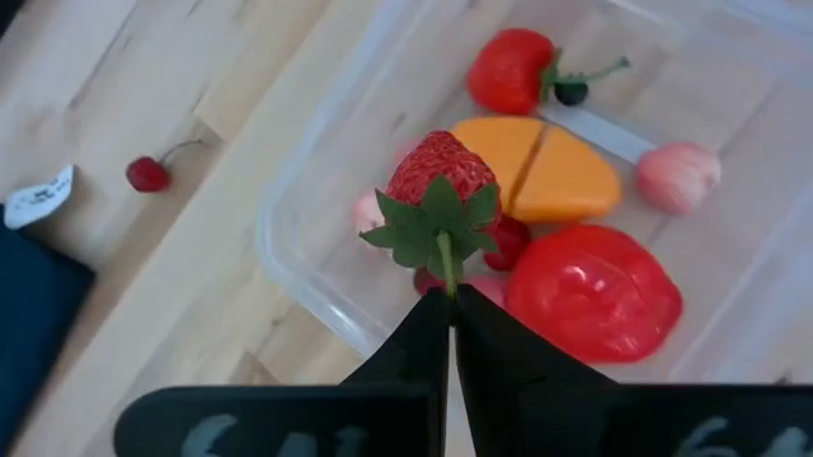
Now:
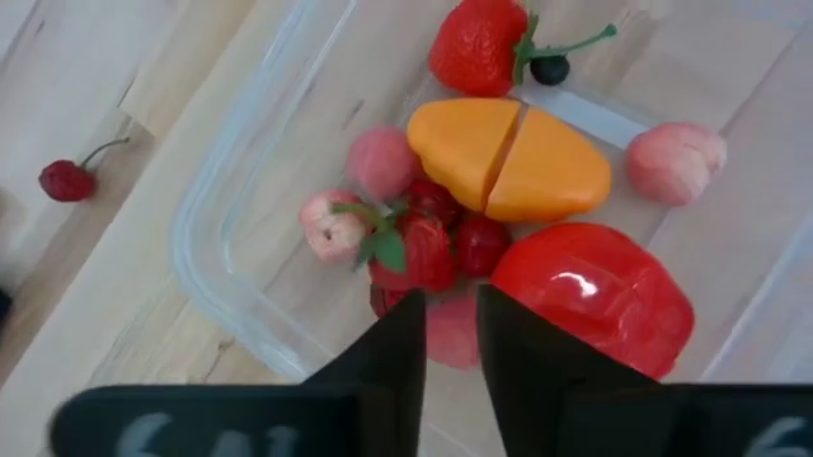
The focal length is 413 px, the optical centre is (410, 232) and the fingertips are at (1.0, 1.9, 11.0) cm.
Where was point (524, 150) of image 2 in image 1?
[546, 162]
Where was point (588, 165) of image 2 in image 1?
[601, 177]
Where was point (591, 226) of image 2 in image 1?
[600, 228]
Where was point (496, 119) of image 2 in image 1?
[522, 136]
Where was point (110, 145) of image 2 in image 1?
[185, 145]
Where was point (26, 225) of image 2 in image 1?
[109, 212]
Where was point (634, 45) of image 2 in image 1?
[646, 72]
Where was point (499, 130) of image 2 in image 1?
[525, 144]
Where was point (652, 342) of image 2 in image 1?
[645, 323]
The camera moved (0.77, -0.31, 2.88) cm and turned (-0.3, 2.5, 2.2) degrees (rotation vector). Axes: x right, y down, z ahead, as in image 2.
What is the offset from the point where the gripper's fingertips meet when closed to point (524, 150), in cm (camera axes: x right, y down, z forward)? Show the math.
In image 1: (546, 162)
Lens distortion: small
With the camera's turn undone = (546, 162) rotated by (0.3, -2.5, -2.2) degrees = (524, 156)
Disparity in y = 156 - 150 = 6 px, too small to triangulate
Estimated depth ≈ 14.0 cm
Right of the camera = (x - centre x) · depth / focal length = (524 - 410) · 14.0 / 413 = 3.9 cm
Down from the camera = (y - centre y) · depth / focal length = (150 - 232) · 14.0 / 413 = -2.8 cm
Offset = (right, down, depth) - fingertips = (3.9, -2.8, 14.0) - (1.0, 1.9, 11.0) = (2.9, -4.7, 3.0) cm
Between the fingers? no
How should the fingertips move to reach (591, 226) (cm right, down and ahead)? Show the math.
In image 1: (600, 228)
Lens distortion: small
With the camera's turn undone = (600, 228) rotated by (0.3, -2.5, -2.2) degrees = (578, 219)
Disparity in x = 578 - 591 = -13 px
Pixels from centre = 578 - 410 = 168 px
Depth = (focal length · move right - pixels from centre · move ahead) / disparity = (413 · 0.77 - 168 · 2.88) / (-13) = (318.01 - 483.84) / (-13) = -165.83 / (-13) = 12.8 cm
Right of the camera = (x - centre x) · depth / focal length = (591 - 410) · 12.8 / 413 = 5.6 cm
Down from the camera = (y - centre y) · depth / focal length = (226 - 232) · 12.8 / 413 = -0.2 cm
Offset = (right, down, depth) - fingertips = (5.6, -0.2, 12.8) - (1.0, 1.9, 11.0) = (4.6, -2.1, 1.8) cm
Between the fingers? no
